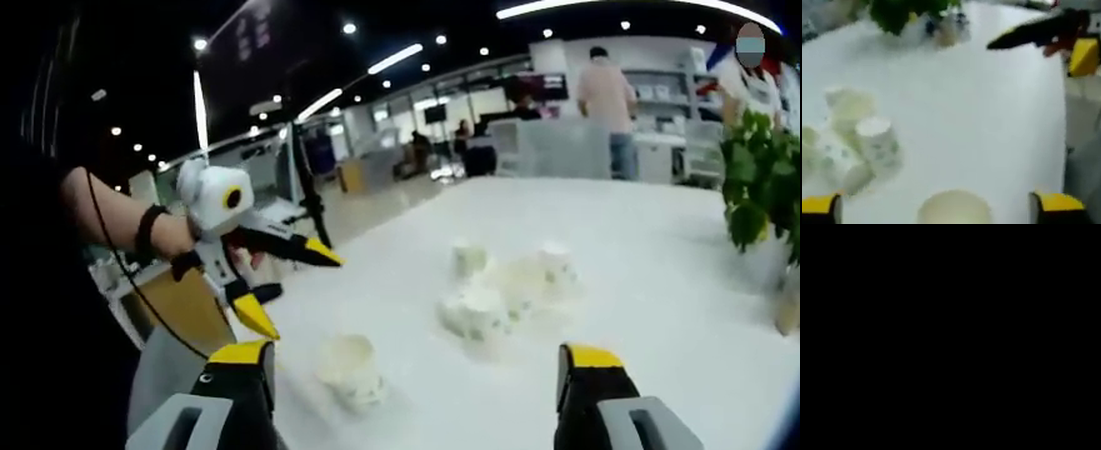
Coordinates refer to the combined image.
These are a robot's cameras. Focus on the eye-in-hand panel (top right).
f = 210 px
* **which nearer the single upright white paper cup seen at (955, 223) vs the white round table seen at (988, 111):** single upright white paper cup
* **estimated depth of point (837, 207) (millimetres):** 91
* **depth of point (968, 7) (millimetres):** 1527
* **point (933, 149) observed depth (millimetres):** 353
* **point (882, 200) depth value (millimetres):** 268
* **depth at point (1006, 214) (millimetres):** 257
